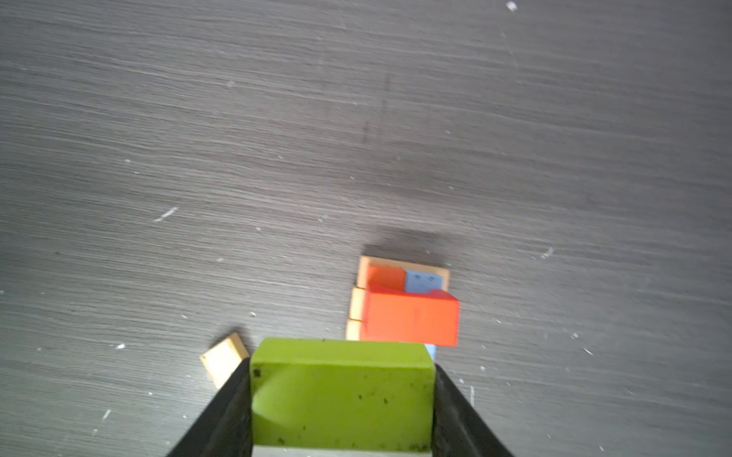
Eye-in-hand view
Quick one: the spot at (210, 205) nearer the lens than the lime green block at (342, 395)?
no
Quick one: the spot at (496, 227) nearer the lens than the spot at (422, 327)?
no
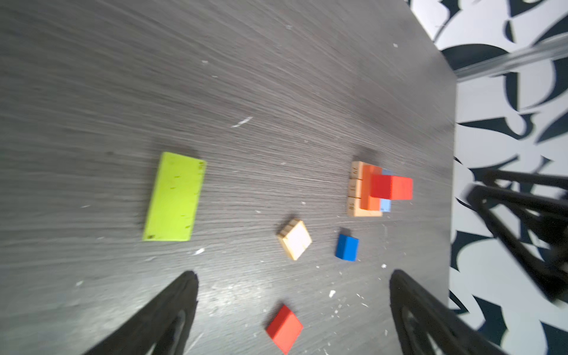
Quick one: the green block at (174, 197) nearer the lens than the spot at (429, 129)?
yes
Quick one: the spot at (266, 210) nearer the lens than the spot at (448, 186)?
yes
